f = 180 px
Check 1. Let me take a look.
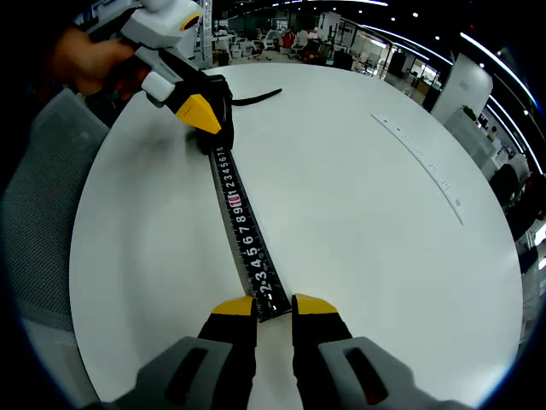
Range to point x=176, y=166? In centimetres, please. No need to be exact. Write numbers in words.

Nineteen centimetres.

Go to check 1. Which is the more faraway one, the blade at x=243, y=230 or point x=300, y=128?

Point x=300, y=128.

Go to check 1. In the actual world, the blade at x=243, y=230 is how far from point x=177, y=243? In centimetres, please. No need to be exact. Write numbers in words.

Six centimetres.

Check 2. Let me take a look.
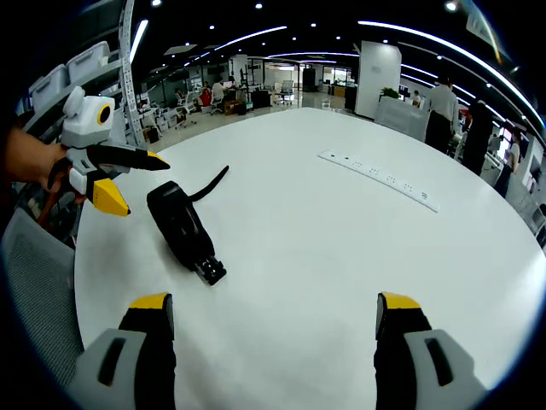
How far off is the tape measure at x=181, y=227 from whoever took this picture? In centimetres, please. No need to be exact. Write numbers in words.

Seventeen centimetres.

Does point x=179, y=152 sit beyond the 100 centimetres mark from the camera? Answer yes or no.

No.

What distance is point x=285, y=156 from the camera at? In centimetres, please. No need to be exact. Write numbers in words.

Forty centimetres.

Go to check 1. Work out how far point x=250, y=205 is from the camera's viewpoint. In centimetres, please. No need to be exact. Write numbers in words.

Fifteen centimetres.

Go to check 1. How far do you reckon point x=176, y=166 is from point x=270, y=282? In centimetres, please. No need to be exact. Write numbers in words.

Seventeen centimetres.

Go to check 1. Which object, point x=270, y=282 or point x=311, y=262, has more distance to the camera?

Point x=311, y=262.

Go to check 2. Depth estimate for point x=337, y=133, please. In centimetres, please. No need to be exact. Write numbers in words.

Fifty-five centimetres.

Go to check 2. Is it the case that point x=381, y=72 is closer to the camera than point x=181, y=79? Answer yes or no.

Yes.

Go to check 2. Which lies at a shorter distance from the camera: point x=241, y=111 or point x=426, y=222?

Point x=426, y=222.

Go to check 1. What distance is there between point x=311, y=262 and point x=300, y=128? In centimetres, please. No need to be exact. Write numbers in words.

Nineteen centimetres.

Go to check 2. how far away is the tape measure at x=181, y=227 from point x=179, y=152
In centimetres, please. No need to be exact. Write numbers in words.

Forty-one centimetres.

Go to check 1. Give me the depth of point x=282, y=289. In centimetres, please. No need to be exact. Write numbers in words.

Eleven centimetres.

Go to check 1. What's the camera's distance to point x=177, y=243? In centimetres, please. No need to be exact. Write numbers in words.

Fourteen centimetres.

